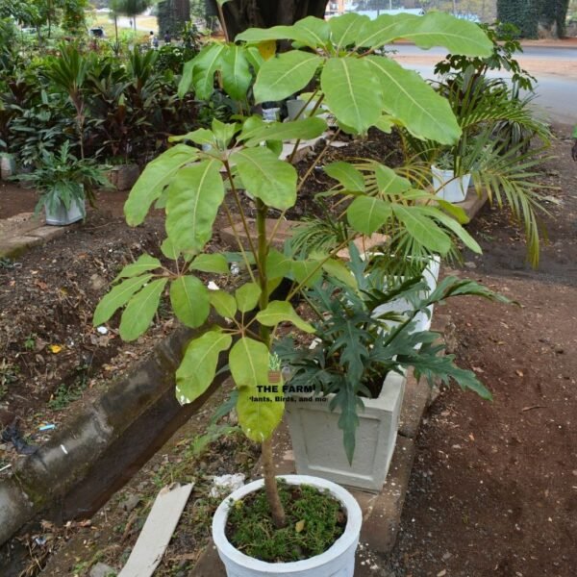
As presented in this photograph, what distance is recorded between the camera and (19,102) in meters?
6.07

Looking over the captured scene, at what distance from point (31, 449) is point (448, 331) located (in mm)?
2109

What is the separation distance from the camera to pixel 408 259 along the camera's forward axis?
109 inches

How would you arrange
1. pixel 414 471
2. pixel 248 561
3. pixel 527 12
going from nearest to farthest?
pixel 248 561 → pixel 414 471 → pixel 527 12

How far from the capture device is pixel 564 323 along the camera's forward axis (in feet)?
12.2

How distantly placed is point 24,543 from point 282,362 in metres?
1.50

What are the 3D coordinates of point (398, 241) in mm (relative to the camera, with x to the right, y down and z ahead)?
(530, -224, 3006)

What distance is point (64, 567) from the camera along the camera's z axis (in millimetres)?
2418

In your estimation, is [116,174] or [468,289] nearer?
[468,289]

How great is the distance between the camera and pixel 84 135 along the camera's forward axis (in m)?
5.70

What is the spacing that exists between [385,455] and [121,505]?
49.8 inches

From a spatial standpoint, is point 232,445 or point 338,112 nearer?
point 338,112

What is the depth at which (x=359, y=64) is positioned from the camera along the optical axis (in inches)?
39.3

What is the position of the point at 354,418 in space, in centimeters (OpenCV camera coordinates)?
(20, 39, 188)

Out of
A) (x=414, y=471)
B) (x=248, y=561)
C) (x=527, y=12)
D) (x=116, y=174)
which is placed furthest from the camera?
(x=527, y=12)

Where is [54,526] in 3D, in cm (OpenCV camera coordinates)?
(-104, 105, 276)

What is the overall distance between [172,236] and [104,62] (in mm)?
6501

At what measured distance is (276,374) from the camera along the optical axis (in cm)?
144

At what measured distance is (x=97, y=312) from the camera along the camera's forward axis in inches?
53.7

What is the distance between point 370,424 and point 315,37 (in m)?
1.35

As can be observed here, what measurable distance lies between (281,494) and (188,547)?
63 cm

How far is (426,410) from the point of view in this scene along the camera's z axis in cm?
284

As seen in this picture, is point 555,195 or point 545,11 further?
point 545,11
